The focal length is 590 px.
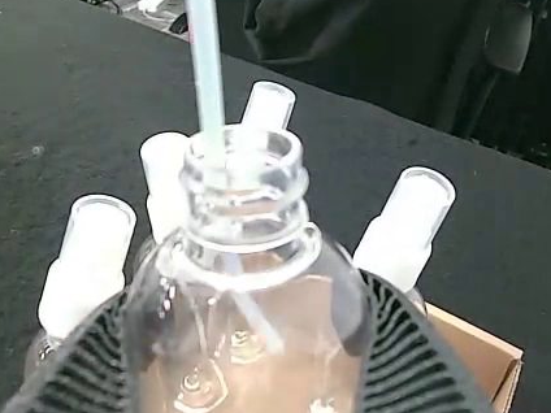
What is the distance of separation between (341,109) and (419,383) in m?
0.37

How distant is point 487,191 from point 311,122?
0.13m

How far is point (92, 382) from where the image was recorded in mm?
95

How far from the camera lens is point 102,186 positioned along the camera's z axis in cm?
37.7

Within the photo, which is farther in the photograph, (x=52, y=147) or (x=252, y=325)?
(x=52, y=147)

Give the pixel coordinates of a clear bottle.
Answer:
(242,268)

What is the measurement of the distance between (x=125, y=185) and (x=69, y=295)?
22.6 cm

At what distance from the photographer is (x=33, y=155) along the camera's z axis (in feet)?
1.30

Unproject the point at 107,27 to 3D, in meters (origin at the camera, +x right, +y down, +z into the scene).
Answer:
(-0.152, -0.162, 0.530)

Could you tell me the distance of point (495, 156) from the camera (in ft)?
1.37

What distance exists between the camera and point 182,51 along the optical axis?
507 millimetres

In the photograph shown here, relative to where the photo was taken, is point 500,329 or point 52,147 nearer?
point 500,329

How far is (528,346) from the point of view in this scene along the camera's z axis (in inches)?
12.04

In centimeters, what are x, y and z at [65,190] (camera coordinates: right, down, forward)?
(-13.2, -1.0, 37.3)

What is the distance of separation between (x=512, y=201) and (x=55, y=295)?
0.31 m

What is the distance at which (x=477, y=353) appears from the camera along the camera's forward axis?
0.26 meters

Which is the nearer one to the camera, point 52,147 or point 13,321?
point 13,321

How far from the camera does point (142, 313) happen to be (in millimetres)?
110
